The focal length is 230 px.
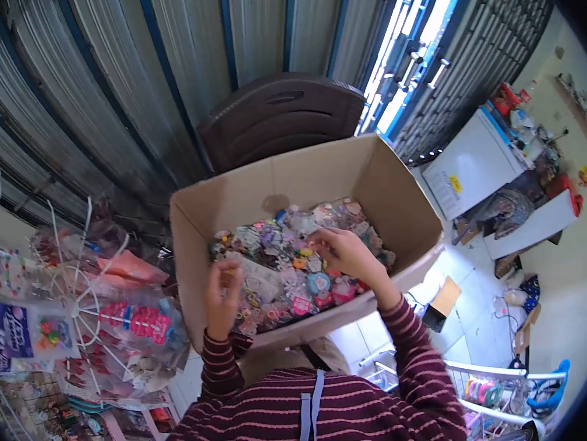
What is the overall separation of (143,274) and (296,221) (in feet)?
1.629

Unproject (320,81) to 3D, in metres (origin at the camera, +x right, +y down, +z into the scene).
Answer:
(0.076, -0.364, 0.513)

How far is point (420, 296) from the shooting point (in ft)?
4.258

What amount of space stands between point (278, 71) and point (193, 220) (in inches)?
18.25

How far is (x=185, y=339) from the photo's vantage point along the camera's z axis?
33.3cm

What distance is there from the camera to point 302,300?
1.927ft

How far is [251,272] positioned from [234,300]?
0.335m

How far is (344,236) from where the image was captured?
345 millimetres

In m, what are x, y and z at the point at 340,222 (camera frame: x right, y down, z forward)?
(0.156, 0.006, 0.742)

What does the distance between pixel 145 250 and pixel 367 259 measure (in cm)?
101.4

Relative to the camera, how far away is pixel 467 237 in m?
1.498

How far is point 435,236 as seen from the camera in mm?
1489

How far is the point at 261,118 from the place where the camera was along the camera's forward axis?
0.475 m

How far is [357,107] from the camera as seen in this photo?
0.501 meters

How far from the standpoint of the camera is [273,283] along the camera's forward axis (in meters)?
0.613

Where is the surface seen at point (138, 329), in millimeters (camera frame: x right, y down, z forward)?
(-221, 162, 246)
